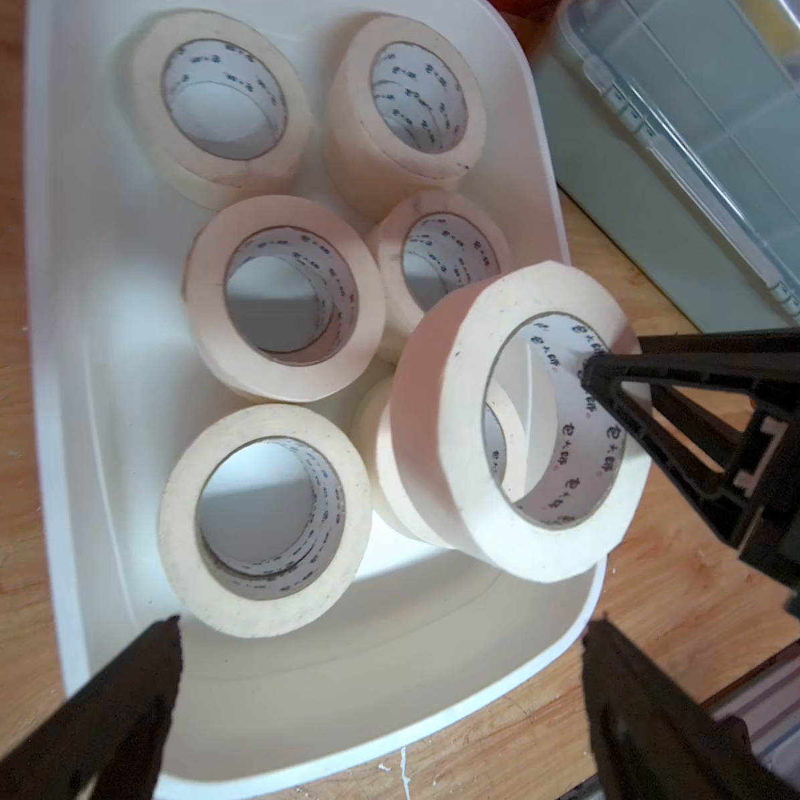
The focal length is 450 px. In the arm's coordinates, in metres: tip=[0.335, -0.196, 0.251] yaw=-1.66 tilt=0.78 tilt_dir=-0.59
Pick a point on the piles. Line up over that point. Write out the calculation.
Piles: pixel (283, 298)
Going straight down, the gripper lands at: (227, 533)
Error right in the picture ≈ 0.030 m
Error up in the picture ≈ 0.157 m
Picture right, in the arm's axes = (cos(yaw), sin(yaw)) = (cos(-1.66), sin(-1.66)) = (-0.089, -0.996)
Picture up, in the arm's axes = (-sin(yaw), cos(yaw)) = (0.996, -0.089)
Move = error right × picture right + error up × picture up = 0.030 × (-0.089, -0.996) + 0.157 × (0.996, -0.089) = (0.154, -0.044) m
Goal = tip + move = (0.335, -0.196) + (0.154, -0.044) = (0.489, -0.240) m
Distance to move = √(0.154² + (-0.044)²) = 0.160 m
Lined up already (within 0.02 m)? 0.160 ≥ 0.02, so no
